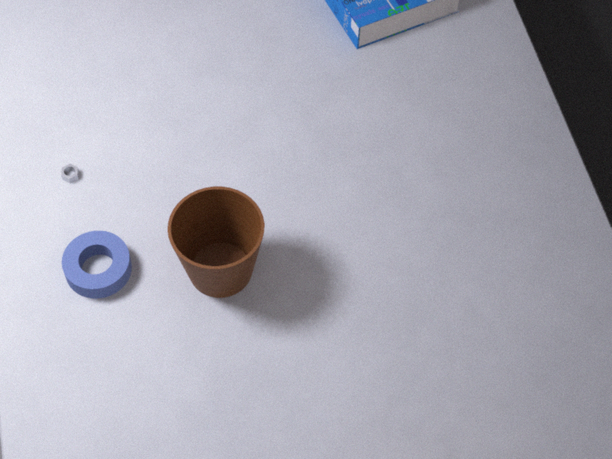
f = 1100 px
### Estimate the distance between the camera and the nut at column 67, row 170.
109.9 cm

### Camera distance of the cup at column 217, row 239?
105.3 cm

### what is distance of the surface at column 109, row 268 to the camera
102.4 cm

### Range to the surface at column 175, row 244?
98.2 cm

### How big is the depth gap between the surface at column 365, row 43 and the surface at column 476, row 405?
21.2 cm

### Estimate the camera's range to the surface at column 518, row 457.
95.5 cm

